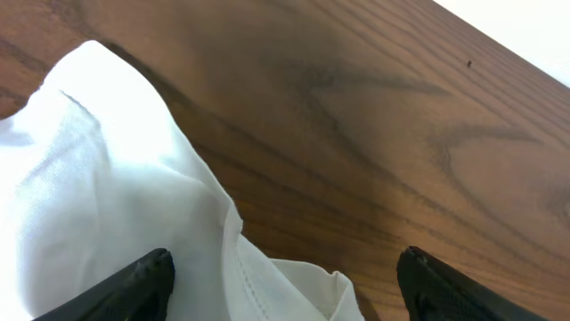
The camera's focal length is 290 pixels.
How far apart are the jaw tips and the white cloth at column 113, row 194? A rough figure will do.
Around 6 centimetres to the white cloth at column 113, row 194.
